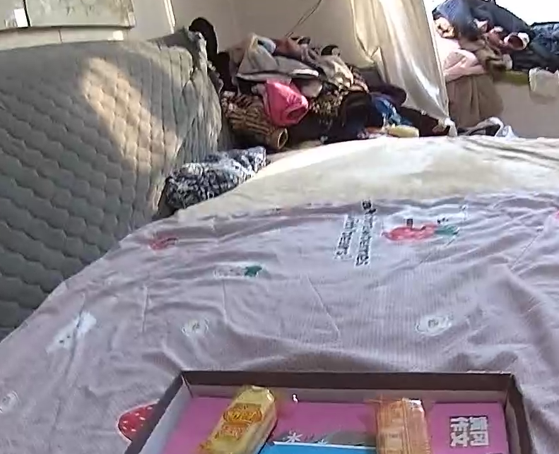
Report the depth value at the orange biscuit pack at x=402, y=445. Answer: 259 mm
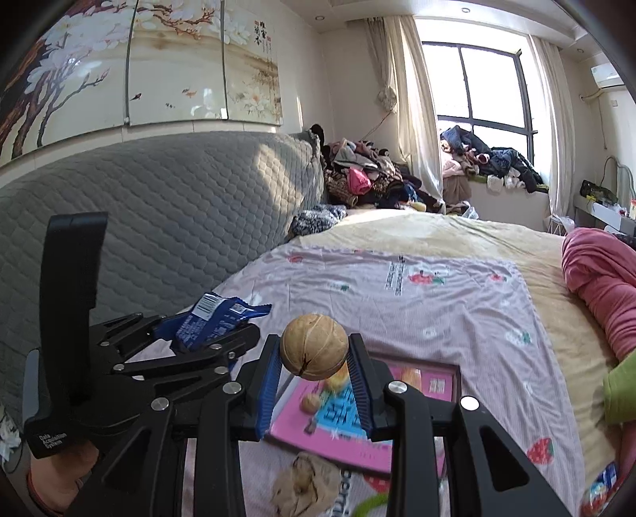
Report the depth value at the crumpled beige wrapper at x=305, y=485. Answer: 235 mm
